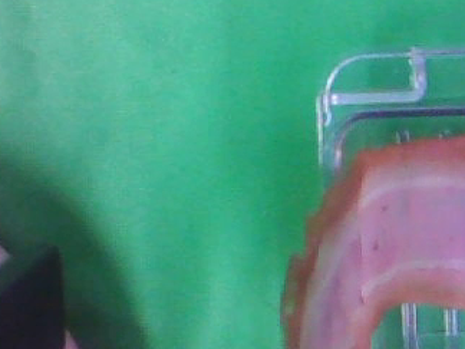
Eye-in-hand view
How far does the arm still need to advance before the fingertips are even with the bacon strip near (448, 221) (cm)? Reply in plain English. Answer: Around 6.2 cm forward.
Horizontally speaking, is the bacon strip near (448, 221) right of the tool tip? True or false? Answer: true
